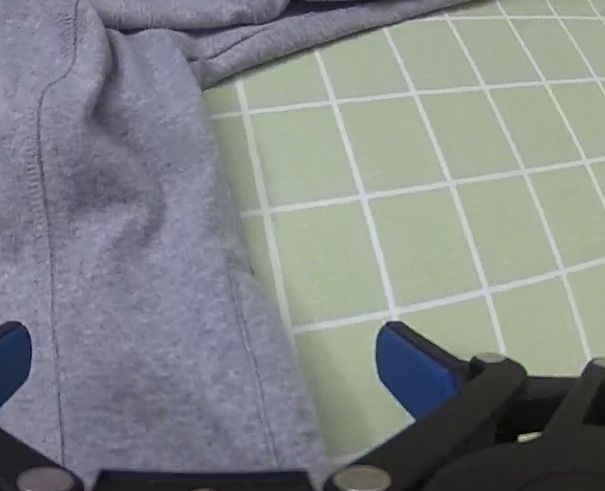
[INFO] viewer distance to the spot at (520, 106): 232 millimeters
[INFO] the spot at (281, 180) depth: 204 millimeters
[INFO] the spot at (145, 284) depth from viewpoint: 170 millimeters
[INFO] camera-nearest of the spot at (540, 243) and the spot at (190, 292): the spot at (190, 292)
